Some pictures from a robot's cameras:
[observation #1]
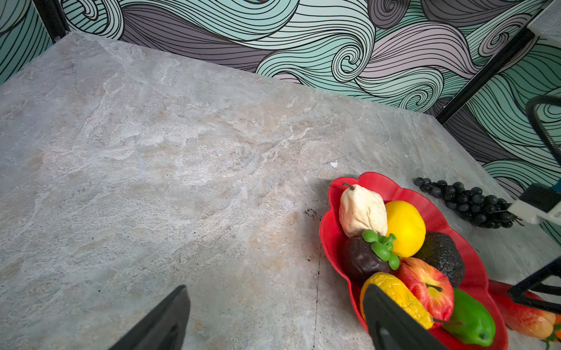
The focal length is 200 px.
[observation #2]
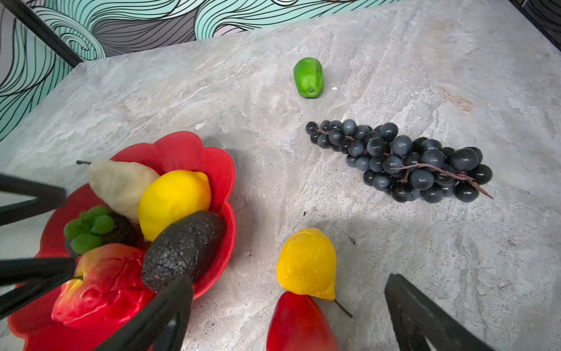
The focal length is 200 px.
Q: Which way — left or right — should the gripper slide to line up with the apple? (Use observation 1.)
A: right
